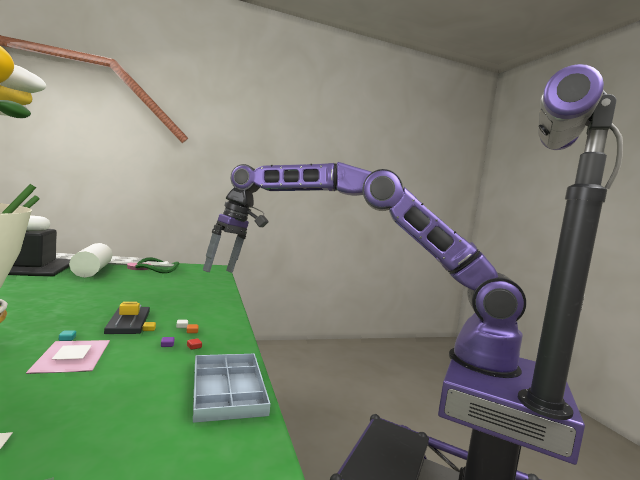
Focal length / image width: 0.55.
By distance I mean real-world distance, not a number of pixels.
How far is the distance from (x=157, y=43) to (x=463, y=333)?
255.1cm

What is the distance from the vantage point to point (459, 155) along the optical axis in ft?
10.476

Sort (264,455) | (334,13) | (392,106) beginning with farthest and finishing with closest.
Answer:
(392,106)
(334,13)
(264,455)

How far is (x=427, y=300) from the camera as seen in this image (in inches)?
130.28

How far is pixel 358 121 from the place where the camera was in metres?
2.856

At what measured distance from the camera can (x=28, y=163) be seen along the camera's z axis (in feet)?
7.311

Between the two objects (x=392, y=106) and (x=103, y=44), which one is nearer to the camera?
(x=103, y=44)

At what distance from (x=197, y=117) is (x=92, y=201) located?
890 mm

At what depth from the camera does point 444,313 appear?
133.50 inches

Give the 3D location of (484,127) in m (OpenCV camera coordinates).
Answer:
(1.482, -1.013, 3.233)

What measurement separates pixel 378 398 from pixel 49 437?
6.310 ft

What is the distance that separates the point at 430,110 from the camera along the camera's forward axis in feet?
9.974

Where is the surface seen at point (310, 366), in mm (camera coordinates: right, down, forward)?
(-67, 887, 2515)

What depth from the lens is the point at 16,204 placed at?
2.708ft

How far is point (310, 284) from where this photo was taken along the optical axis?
2.927 m

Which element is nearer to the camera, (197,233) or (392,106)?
(197,233)

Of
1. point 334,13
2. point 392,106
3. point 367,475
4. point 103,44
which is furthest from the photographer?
point 392,106

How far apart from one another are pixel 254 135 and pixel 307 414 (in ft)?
6.186

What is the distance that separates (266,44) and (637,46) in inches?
92.28

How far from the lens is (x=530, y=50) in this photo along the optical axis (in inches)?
106.38

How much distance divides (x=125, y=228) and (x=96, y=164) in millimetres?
447

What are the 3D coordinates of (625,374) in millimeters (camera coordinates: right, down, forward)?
(1791, 789, 2104)

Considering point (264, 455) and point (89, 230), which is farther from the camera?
point (89, 230)
